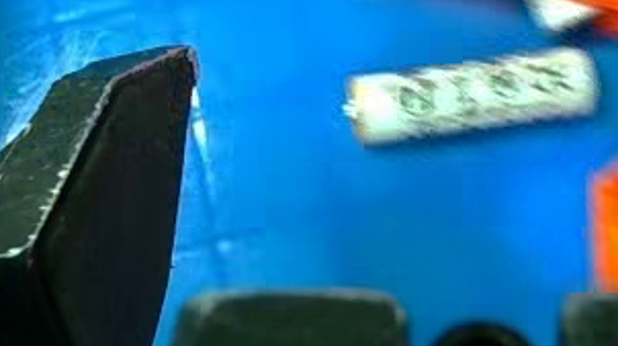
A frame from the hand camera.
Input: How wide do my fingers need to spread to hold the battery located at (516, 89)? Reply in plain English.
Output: I'd say 1.3 cm.
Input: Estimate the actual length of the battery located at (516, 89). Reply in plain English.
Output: Probably 4.7 cm.
